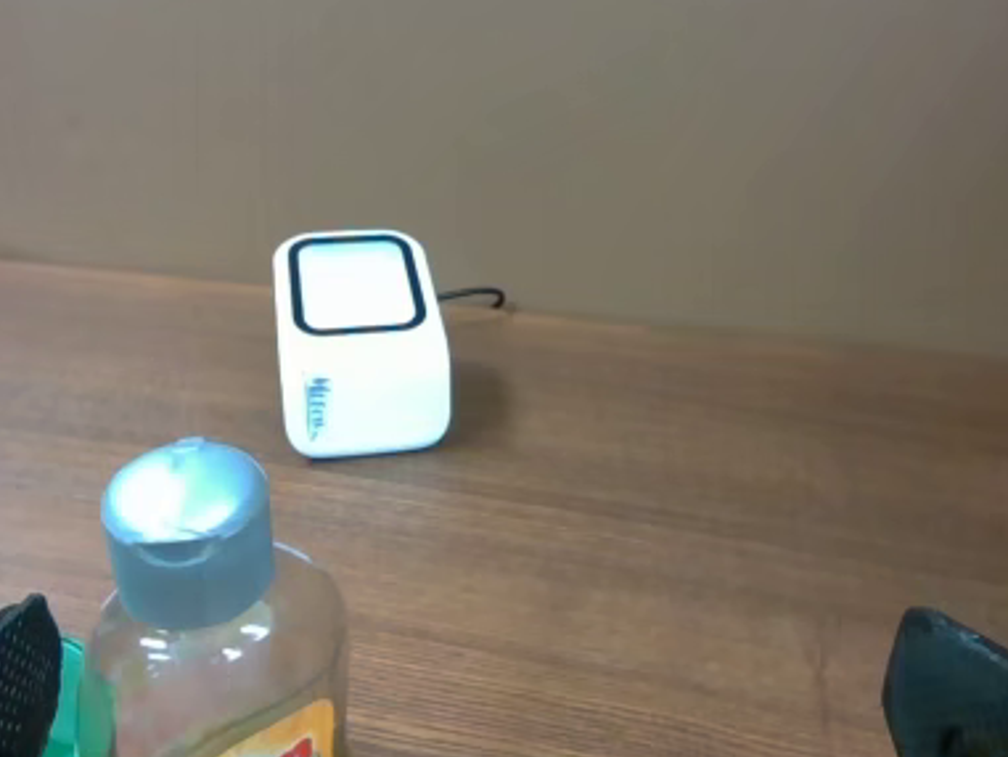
<question>With y growing downward, would a filter keeping objects whose y is greater than the y of the bottle at pixel 212,676 keep the white barcode scanner?</question>
<answer>no</answer>
<question>Measured horizontally, which side edge of the photo is a shorter distance from the bottle at pixel 212,676: left or right?</question>
<answer>left</answer>
<question>Suppose a lens blur is added that grows stronger with distance from the camera. Which of the bottle at pixel 212,676 or the white barcode scanner would be more blurred?</question>
<answer>the white barcode scanner</answer>
<question>Towing the white barcode scanner and the bottle at pixel 212,676 away from the lens together, is the white barcode scanner the trailing one?</question>
<answer>no</answer>
